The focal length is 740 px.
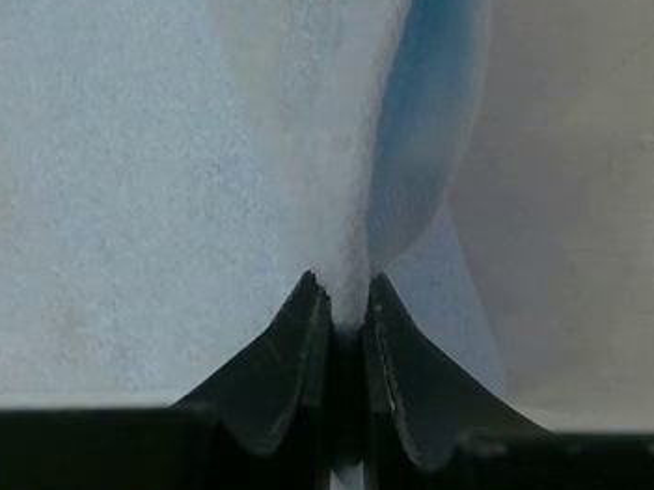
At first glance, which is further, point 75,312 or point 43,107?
point 75,312

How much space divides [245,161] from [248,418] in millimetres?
159

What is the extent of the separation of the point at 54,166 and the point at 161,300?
6.0 cm

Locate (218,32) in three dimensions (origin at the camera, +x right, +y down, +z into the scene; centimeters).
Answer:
(-3.2, -6.4, 21.8)

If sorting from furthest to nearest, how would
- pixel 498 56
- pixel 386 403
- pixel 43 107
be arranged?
1. pixel 43 107
2. pixel 498 56
3. pixel 386 403

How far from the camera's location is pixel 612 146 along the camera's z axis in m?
0.191

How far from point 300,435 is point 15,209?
0.745 ft

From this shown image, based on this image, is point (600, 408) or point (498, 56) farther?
point (600, 408)

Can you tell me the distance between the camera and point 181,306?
10.22 inches

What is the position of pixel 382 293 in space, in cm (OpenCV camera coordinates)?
(1.0, 0.8, 13.1)

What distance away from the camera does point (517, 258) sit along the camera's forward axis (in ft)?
0.692

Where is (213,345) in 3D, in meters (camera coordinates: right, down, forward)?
(-0.039, 0.035, 0.260)

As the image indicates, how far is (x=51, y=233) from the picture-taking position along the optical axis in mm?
269

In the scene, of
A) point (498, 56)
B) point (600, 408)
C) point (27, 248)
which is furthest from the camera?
point (27, 248)

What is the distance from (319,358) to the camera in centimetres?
10.2

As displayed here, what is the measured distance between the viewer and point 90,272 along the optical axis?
0.880 ft

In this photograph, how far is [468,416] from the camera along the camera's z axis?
0.265 ft

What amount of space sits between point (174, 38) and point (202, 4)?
1.5cm

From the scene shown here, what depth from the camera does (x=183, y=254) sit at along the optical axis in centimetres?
25.2

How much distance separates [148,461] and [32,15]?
9.48 inches

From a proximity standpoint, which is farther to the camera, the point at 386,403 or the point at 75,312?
the point at 75,312

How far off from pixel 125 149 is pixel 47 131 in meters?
0.032

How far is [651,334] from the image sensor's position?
0.672 feet
